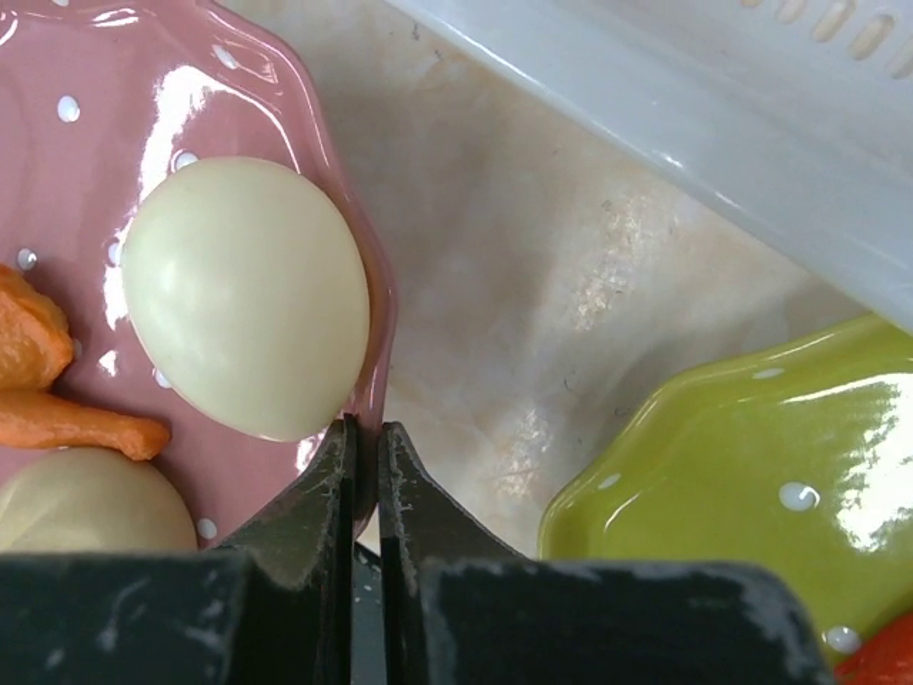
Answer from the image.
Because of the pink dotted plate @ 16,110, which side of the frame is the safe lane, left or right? Right.
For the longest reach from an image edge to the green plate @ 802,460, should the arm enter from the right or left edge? Left.
